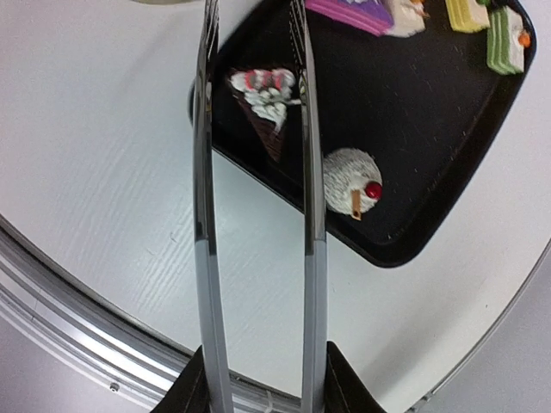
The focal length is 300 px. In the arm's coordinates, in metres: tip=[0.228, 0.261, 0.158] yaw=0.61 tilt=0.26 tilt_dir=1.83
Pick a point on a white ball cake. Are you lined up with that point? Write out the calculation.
White ball cake: pixel (349, 181)
Spot straight below the gripper: (249, 227)
Gap right in the image ~ 0.074 m
Gap up in the image ~ 0.042 m
Image right, in the arm's axes = (cos(yaw), sin(yaw)) = (cos(0.61), sin(0.61)) = (0.820, 0.573)
Image up, in the arm's axes = (-sin(yaw), cos(yaw)) = (-0.573, 0.820)
Move = gap right * image right + gap up * image up = 0.074 * (0.820, 0.573) + 0.042 * (-0.573, 0.820) = (0.037, 0.077) m
Target = tip + move = (0.228, 0.261) + (0.037, 0.077) = (0.265, 0.338) m
Distance to move = sqrt(0.037**2 + 0.077**2) = 0.085 m
Lined up (within 0.02 m)? 0.085 >= 0.02, so no
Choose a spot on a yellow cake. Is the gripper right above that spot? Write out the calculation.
Yellow cake: pixel (469, 13)
Spot straight below the gripper: (249, 227)
Gap right in the image ~ 0.199 m
Gap up in the image ~ 0.201 m
Image right, in the arm's axes = (cos(yaw), sin(yaw)) = (cos(0.61), sin(0.61)) = (0.820, 0.573)
Image up, in the arm's axes = (-sin(yaw), cos(yaw)) = (-0.573, 0.820)
Move = gap right * image right + gap up * image up = 0.199 * (0.820, 0.573) + 0.201 * (-0.573, 0.820) = (0.048, 0.279) m
Target = tip + move = (0.228, 0.261) + (0.048, 0.279) = (0.276, 0.540) m
Distance to move = sqrt(0.048**2 + 0.279**2) = 0.283 m
Lined up (within 0.02 m)? 0.283 >= 0.02, so no
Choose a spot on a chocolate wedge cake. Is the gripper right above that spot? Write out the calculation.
Chocolate wedge cake: pixel (263, 107)
Spot straight below the gripper: (249, 227)
Gap right in the image ~ 0.010 m
Gap up in the image ~ 0.096 m
Image right, in the arm's axes = (cos(yaw), sin(yaw)) = (cos(0.61), sin(0.61)) = (0.820, 0.573)
Image up, in the arm's axes = (-sin(yaw), cos(yaw)) = (-0.573, 0.820)
Move = gap right * image right + gap up * image up = 0.010 * (0.820, 0.573) + 0.096 * (-0.573, 0.820) = (-0.047, 0.084) m
Target = tip + move = (0.228, 0.261) + (-0.047, 0.084) = (0.181, 0.345) m
Distance to move = sqrt((-0.047)**2 + 0.084**2) = 0.096 m
Lined up (within 0.02 m)? 0.096 >= 0.02, so no
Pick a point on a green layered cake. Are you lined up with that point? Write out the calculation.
Green layered cake: pixel (504, 39)
Spot straight below the gripper: (249, 227)
Gap right in the image ~ 0.254 m
Gap up in the image ~ 0.190 m
Image right, in the arm's axes = (cos(yaw), sin(yaw)) = (cos(0.61), sin(0.61)) = (0.820, 0.573)
Image up, in the arm's axes = (-sin(yaw), cos(yaw)) = (-0.573, 0.820)
Move = gap right * image right + gap up * image up = 0.254 * (0.820, 0.573) + 0.190 * (-0.573, 0.820) = (0.099, 0.301) m
Target = tip + move = (0.228, 0.261) + (0.099, 0.301) = (0.327, 0.562) m
Distance to move = sqrt(0.099**2 + 0.301**2) = 0.317 m
Lined up (within 0.02 m)? 0.317 >= 0.02, so no
